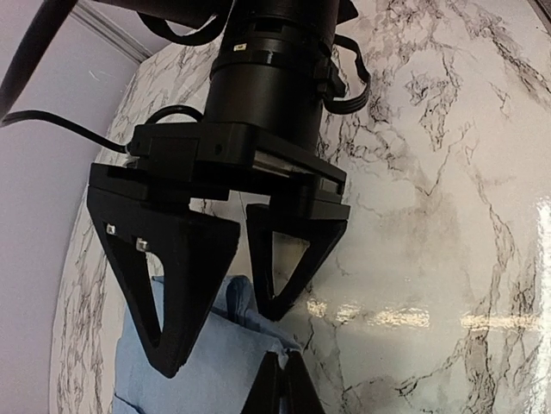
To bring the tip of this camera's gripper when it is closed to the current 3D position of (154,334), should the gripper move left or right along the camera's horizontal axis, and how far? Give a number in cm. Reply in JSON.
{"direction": "left", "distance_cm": 5.3}

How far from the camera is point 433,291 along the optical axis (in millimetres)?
144

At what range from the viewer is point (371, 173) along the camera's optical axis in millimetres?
189

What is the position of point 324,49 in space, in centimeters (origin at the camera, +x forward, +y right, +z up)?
(11.4, 1.9, 7.2)

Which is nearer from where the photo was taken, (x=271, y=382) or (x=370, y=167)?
(x=271, y=382)

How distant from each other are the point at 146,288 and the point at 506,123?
225mm

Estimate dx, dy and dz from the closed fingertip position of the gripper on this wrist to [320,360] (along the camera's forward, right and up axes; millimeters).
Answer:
(71, 24, -39)

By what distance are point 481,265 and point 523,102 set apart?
118 millimetres

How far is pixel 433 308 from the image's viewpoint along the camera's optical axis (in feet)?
0.463

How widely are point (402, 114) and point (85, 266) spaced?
465mm

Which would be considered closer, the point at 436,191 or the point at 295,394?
the point at 295,394

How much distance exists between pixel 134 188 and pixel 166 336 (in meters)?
0.053

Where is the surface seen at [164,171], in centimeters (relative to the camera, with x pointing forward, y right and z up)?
(9.9, -4.2, 1.5)

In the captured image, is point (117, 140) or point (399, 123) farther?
point (117, 140)

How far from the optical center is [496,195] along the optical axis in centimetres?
14.0

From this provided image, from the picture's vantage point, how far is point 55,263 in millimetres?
433

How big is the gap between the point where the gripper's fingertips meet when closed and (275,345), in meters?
0.072

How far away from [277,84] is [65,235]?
1.807 ft

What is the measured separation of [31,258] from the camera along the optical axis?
392 millimetres

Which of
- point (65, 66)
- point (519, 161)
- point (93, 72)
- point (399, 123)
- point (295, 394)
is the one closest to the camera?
point (295, 394)

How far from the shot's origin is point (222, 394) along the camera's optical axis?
17.0 cm

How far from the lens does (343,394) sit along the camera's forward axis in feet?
0.490

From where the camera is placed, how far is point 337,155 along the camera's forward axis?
208mm

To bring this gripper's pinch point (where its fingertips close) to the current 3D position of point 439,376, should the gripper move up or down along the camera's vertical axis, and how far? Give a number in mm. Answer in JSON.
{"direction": "down", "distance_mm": 36}

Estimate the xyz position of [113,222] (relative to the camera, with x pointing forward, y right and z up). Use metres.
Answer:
(0.090, -0.059, -0.004)

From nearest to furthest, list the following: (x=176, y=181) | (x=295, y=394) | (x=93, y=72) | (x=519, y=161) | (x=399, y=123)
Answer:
(x=295, y=394) → (x=176, y=181) → (x=519, y=161) → (x=399, y=123) → (x=93, y=72)

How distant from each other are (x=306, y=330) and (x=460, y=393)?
0.339 feet
